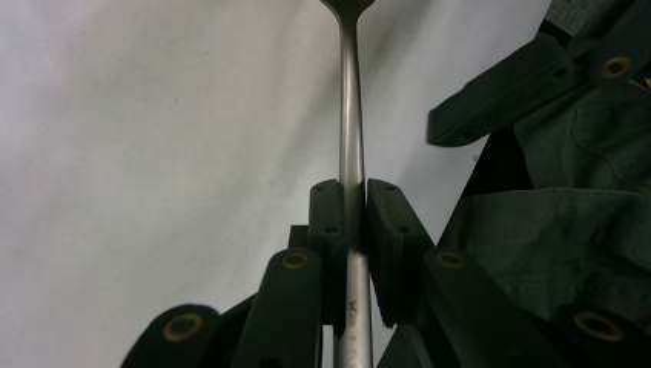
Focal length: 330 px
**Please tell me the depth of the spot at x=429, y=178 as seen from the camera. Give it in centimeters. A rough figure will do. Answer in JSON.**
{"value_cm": 17}

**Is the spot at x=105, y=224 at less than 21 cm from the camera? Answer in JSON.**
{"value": true}

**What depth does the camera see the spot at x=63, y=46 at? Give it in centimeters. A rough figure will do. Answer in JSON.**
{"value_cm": 14}

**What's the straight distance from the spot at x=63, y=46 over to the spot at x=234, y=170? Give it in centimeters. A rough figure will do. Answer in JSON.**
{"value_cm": 9}

